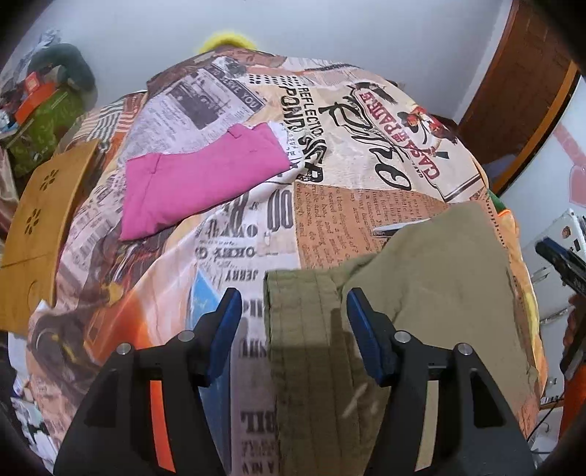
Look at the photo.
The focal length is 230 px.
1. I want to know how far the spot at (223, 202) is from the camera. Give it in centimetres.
The depth is 25.2 centimetres.
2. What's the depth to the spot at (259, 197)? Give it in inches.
I'd estimate 10.0 inches.
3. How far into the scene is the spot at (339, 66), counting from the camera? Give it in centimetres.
The depth is 48.2 centimetres.
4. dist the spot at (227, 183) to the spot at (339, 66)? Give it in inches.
Just about 20.0 inches.
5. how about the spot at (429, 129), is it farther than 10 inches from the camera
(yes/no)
yes
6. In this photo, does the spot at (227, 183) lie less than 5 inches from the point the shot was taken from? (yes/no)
no
